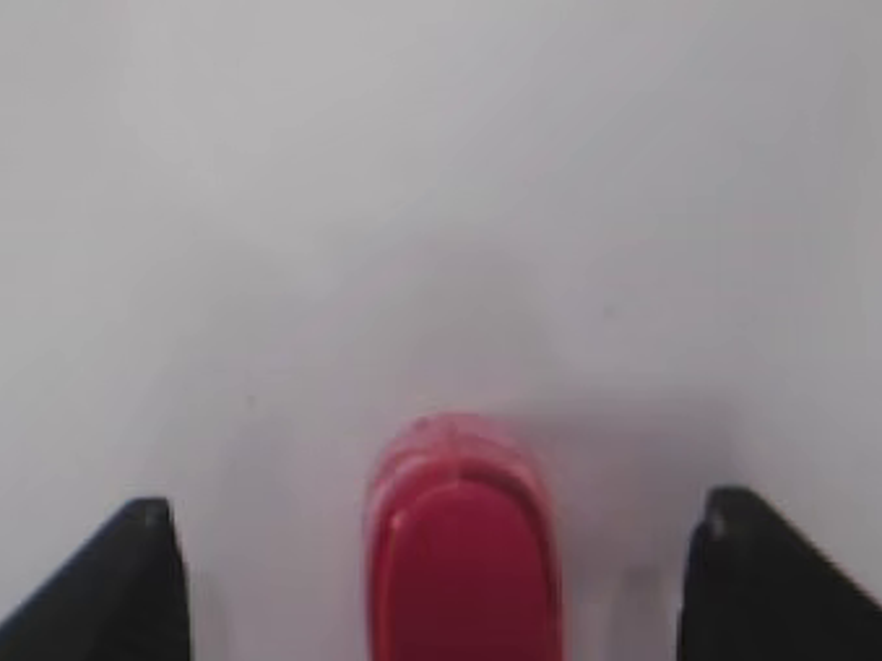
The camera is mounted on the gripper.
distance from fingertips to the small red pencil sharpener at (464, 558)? approx. 0.006 m
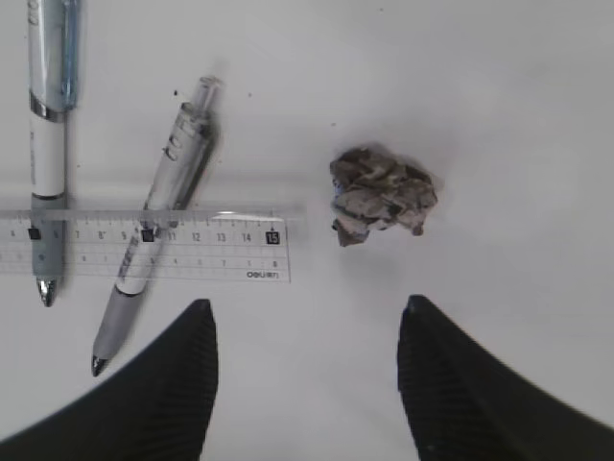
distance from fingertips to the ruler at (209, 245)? approx. 0.072 m
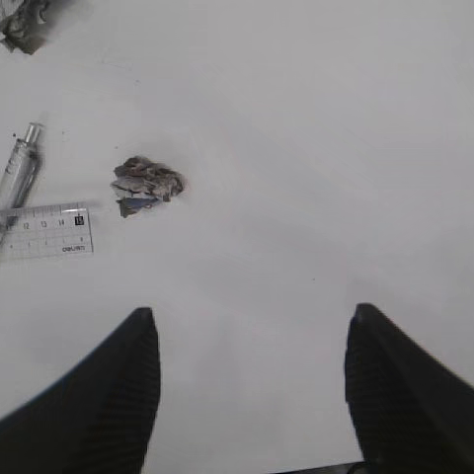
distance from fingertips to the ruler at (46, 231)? approx. 0.194 m
